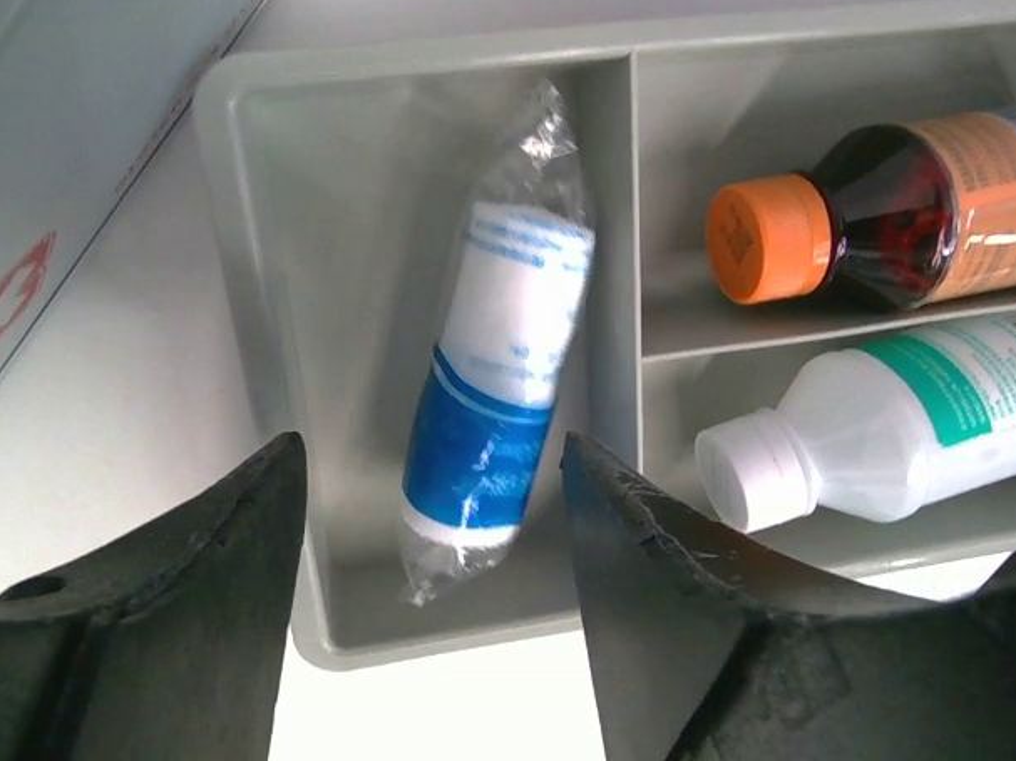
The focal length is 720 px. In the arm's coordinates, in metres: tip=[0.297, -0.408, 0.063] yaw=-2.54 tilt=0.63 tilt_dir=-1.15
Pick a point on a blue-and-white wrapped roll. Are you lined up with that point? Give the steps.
Blue-and-white wrapped roll: at (489, 362)
Going straight down, the gripper lands at: (421, 410)
Error right in the image ≈ 0.013 m
Error up in the image ≈ 0.014 m
Image right, in the arm's axes = (cos(yaw), sin(yaw)) = (cos(-2.54), sin(-2.54)) = (-0.824, -0.566)
Image up, in the arm's axes = (-sin(yaw), cos(yaw)) = (0.566, -0.824)
Move = error right × image right + error up × image up = 0.013 × (-0.824, -0.566) + 0.014 × (0.566, -0.824) = (-0.003, -0.019) m
Target = tip + move = (0.297, -0.408) + (-0.003, -0.019) = (0.294, -0.427) m
Length of the move = √((-0.003)² + (-0.019)²) = 0.019 m
Lined up (within 0.02 m)? 0.019 < 0.02, so yes
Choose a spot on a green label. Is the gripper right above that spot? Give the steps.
Green label: at (954, 397)
Going straight down, the gripper lands at: (421, 410)
Error right in the image ≈ 0.127 m
Error up in the image ≈ 0.003 m
Image right, in the arm's axes = (cos(yaw), sin(yaw)) = (cos(-2.54), sin(-2.54)) = (-0.824, -0.566)
Image up, in the arm's axes = (-sin(yaw), cos(yaw)) = (0.566, -0.824)
Move = error right × image right + error up × image up = 0.127 × (-0.824, -0.566) + 0.003 × (0.566, -0.824) = (-0.103, -0.074) m
Target = tip + move = (0.297, -0.408) + (-0.103, -0.074) = (0.194, -0.482) m
Length of the move = √((-0.103)² + (-0.074)²) = 0.127 m
Lined up (within 0.02 m)? 0.127 ≥ 0.02, so no
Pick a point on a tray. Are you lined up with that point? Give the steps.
Tray: at (432, 62)
Going straight down, the gripper lands at: (421, 410)
Error right in the image ≈ 0.001 m
Error up in the image ≈ 0.076 m
Image right, in the arm's axes = (cos(yaw), sin(yaw)) = (cos(-2.54), sin(-2.54)) = (-0.824, -0.566)
Image up, in the arm's axes = (-sin(yaw), cos(yaw)) = (0.566, -0.824)
Move = error right × image right + error up × image up = 0.001 × (-0.824, -0.566) + 0.076 × (0.566, -0.824) = (0.042, -0.063) m
Target = tip + move = (0.297, -0.408) + (0.042, -0.063) = (0.339, -0.471) m
Length of the move = √(0.042² + (-0.063)²) = 0.076 m
Lined up (within 0.02 m)? 0.076 ≥ 0.02, so no
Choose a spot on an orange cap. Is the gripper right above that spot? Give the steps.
Orange cap: at (769, 240)
Going straight down, the gripper lands at: (421, 410)
Error right in the image ≈ 0.075 m
Error up in the image ≈ 0.041 m
Image right, in the arm's axes = (cos(yaw), sin(yaw)) = (cos(-2.54), sin(-2.54)) = (-0.824, -0.566)
Image up, in the arm's axes = (-sin(yaw), cos(yaw)) = (0.566, -0.824)
Move = error right × image right + error up × image up = 0.075 × (-0.824, -0.566) + 0.041 × (0.566, -0.824) = (-0.039, -0.076) m
Target = tip + move = (0.297, -0.408) + (-0.039, -0.076) = (0.258, -0.484) m
Length of the move = √((-0.039)² + (-0.076)²) = 0.085 m
Lined up (within 0.02 m)? 0.085 ≥ 0.02, so no
